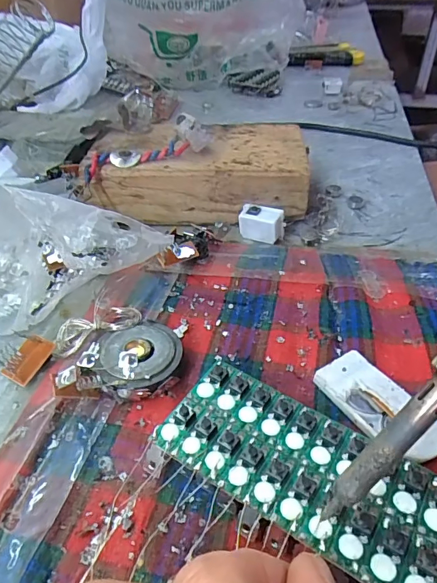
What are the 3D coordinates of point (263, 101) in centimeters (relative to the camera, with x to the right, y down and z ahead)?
(5.0, -21.0, 48.7)

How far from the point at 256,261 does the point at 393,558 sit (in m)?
0.163

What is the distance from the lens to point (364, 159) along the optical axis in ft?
1.230

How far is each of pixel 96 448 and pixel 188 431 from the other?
0.127 feet

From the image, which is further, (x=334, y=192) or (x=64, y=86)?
(x=64, y=86)

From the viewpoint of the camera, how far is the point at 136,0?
1.370 ft

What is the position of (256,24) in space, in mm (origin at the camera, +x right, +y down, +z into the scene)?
(40, -284, 468)

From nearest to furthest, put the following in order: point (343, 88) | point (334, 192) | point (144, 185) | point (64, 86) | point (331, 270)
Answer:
point (331, 270)
point (144, 185)
point (334, 192)
point (64, 86)
point (343, 88)

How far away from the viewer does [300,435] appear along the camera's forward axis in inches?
6.15

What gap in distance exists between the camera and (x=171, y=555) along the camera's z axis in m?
0.139

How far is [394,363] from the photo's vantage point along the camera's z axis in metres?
0.198

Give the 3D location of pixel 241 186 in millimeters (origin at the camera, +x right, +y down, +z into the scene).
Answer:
(14, -64, 272)

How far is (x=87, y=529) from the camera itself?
14.5 centimetres

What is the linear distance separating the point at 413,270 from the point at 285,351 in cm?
10.0

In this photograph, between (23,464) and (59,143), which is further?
(59,143)

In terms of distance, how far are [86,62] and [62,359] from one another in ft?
1.207

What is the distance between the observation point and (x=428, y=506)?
0.450 ft

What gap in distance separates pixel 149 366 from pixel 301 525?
0.275 ft

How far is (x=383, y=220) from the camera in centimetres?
29.7

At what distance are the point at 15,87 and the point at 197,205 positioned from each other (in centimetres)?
31.3

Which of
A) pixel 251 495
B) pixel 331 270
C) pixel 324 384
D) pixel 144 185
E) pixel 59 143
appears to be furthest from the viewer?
pixel 59 143

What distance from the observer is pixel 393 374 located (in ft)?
0.634

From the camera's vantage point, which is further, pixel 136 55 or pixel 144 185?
pixel 136 55
